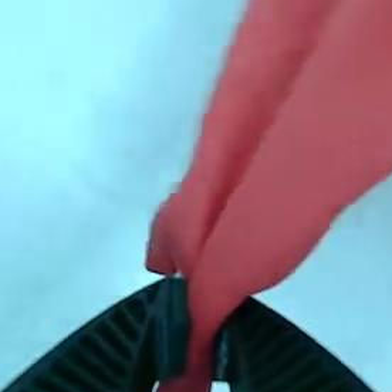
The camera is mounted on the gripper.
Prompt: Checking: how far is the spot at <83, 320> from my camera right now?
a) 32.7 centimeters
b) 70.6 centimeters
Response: a)

